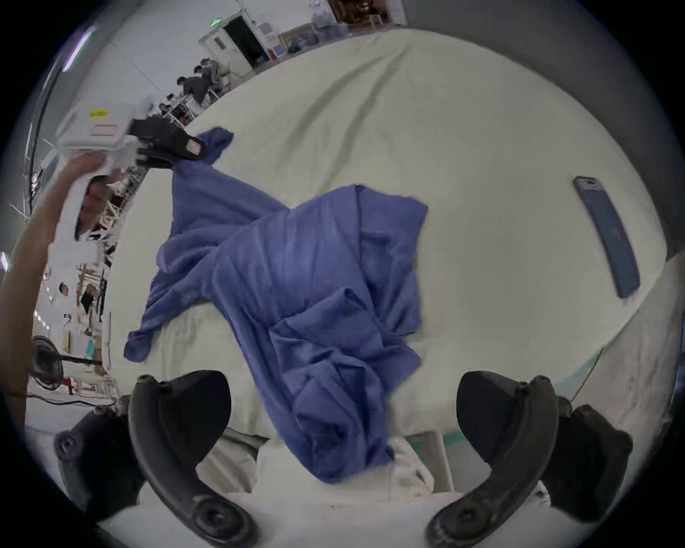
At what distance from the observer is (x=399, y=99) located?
25.6 cm

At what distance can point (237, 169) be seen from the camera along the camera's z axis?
30.4cm
